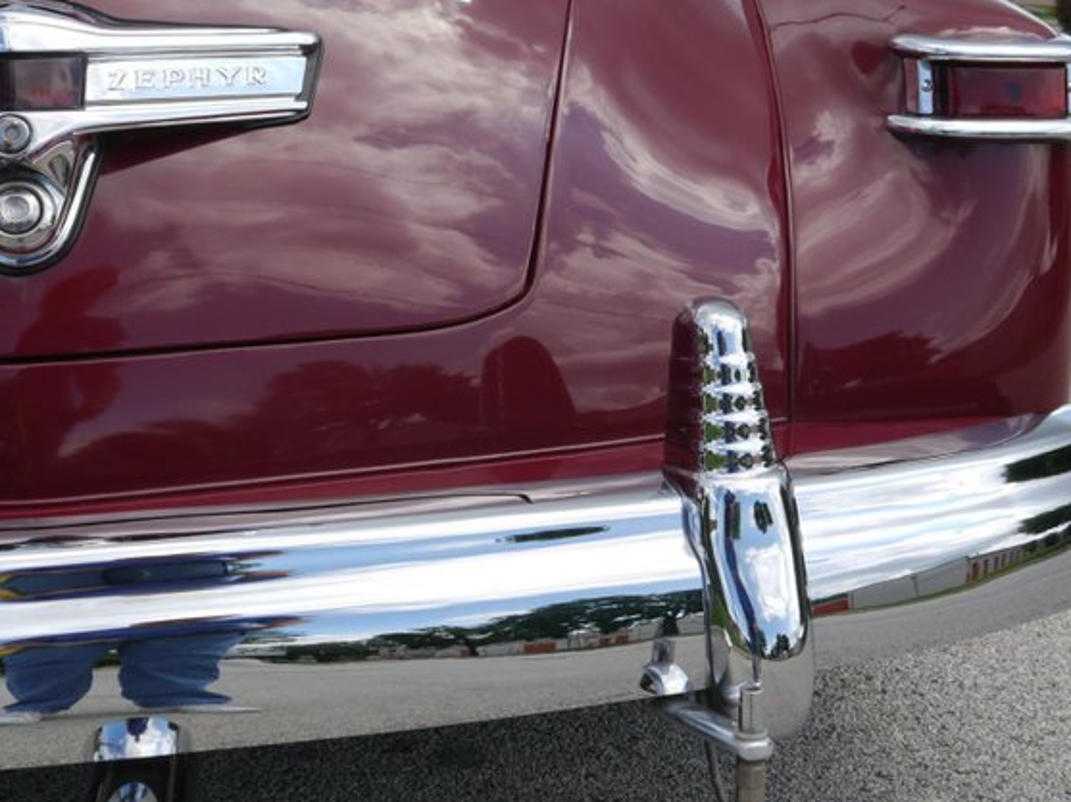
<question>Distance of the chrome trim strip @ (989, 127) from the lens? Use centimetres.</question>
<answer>Approximately 166.9 cm.</answer>
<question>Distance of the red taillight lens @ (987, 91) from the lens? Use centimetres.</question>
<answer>Approximately 167.6 cm.</answer>
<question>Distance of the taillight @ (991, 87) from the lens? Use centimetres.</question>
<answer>Approximately 167.6 cm.</answer>
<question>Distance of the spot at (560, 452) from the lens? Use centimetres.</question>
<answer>Approximately 153.0 cm.</answer>
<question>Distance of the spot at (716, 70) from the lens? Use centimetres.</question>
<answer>Approximately 163.5 cm.</answer>
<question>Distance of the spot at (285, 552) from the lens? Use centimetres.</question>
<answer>Approximately 138.2 cm.</answer>
